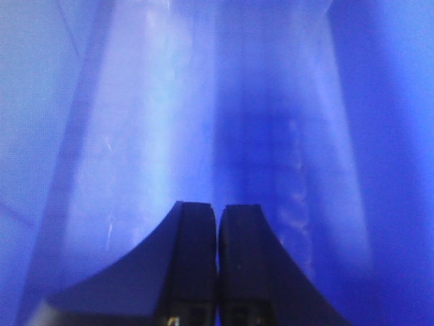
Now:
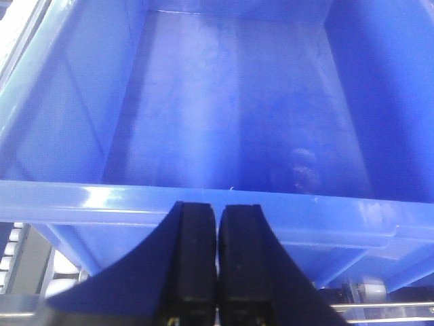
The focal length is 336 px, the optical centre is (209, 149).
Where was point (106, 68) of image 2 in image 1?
[25, 111]
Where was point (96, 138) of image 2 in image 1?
[15, 214]
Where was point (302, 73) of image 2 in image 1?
[296, 87]
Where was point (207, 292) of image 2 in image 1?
on the gripper
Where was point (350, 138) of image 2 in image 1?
[351, 183]
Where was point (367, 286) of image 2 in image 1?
out of view
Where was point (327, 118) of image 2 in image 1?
[324, 154]
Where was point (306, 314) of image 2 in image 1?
on the gripper
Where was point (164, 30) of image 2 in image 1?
[122, 23]
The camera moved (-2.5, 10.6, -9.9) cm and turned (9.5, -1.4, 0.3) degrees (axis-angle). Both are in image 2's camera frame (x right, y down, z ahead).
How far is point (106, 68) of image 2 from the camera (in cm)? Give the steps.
Same point in image 1: (25, 111)
Lens distortion: small
Without the rotation = (25, 111) rotated by (-9.5, 1.4, -0.3) degrees = (36, 168)
Parallax in y = 168 − 68 = 100 px
Pixels from centre = 168 − 149 = 19 px
Depth = (focal length × move down − pixels from centre × move ahead) / parallax = (336 × 10.6 − 19 × (-9.9)) / 100 = (3561.6 − (-188.1)) / 100 = 3749.7 / 100 = 37.5 cm
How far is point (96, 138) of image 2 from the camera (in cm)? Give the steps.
Same point in image 1: (15, 214)
Lens distortion: small
Without the rotation = (15, 214) rotated by (-9.5, 1.4, -0.3) degrees = (17, 274)
Parallax in y = 274 − 138 = 136 px
Pixels from centre = 274 − 149 = 125 px
Depth = (focal length × move down − pixels from centre × move ahead) / parallax = (336 × 10.6 − 125 × (-9.9)) / 136 = (3561.6 − (-1237.5)) / 136 = 4799.1 / 136 = 35.3 cm
